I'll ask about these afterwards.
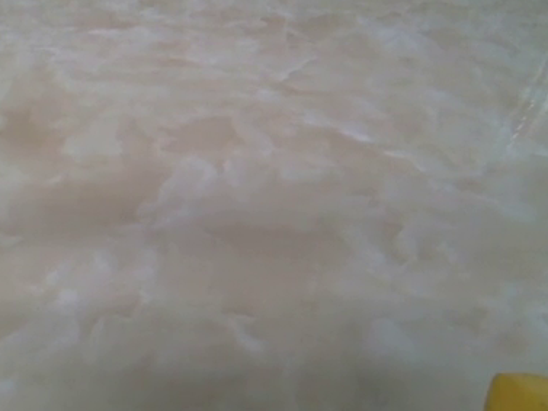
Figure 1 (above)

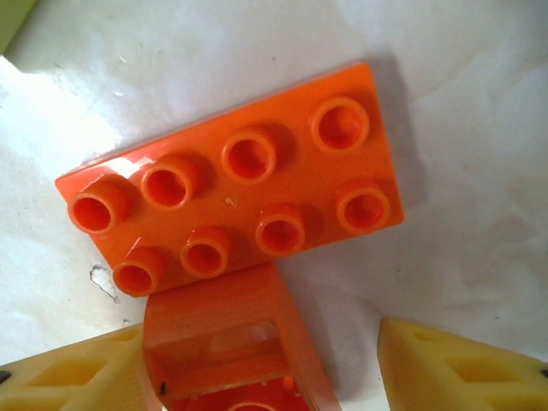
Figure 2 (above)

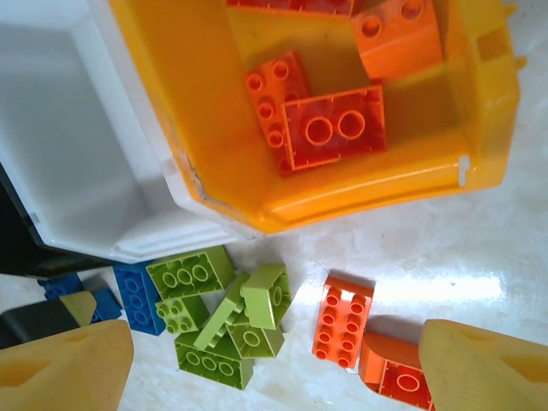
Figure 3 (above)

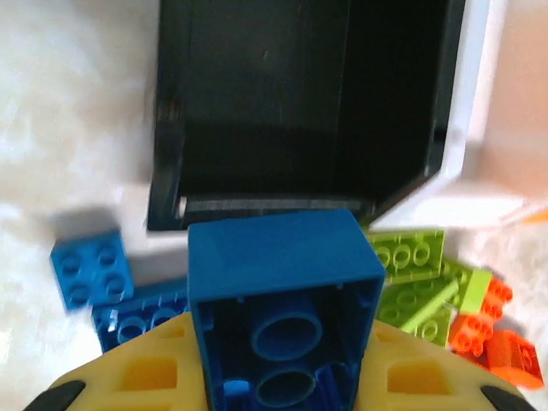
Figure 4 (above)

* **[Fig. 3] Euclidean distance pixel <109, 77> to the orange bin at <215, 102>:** 122 mm
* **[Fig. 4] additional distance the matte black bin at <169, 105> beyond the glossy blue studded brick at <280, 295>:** 63 mm
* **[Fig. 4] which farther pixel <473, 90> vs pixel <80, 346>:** pixel <80, 346>
